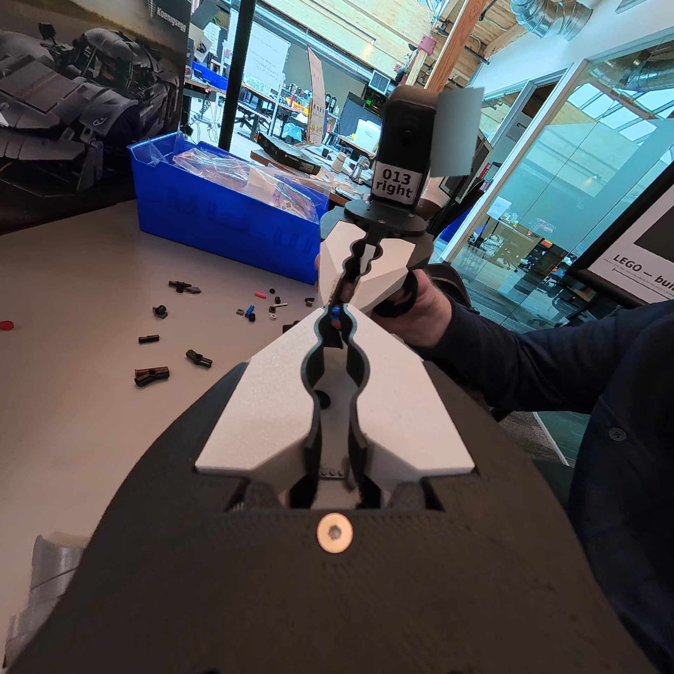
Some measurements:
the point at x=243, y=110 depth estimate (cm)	462.3
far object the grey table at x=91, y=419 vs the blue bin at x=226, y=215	blue bin
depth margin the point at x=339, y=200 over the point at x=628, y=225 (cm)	89.5
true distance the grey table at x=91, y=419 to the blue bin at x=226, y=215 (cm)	29.3
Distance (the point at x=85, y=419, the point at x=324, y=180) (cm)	164.4
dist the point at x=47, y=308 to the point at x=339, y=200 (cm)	136.3
